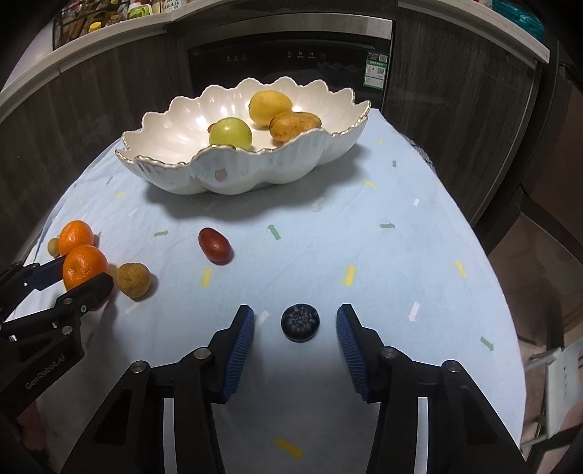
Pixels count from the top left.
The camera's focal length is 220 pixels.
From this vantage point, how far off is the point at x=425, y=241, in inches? 6 in
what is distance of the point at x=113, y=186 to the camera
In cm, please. 22 cm
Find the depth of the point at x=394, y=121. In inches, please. 16 in
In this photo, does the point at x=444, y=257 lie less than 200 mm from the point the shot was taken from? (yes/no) Yes
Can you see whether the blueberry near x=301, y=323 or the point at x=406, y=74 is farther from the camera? The point at x=406, y=74
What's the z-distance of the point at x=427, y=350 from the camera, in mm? 109 mm
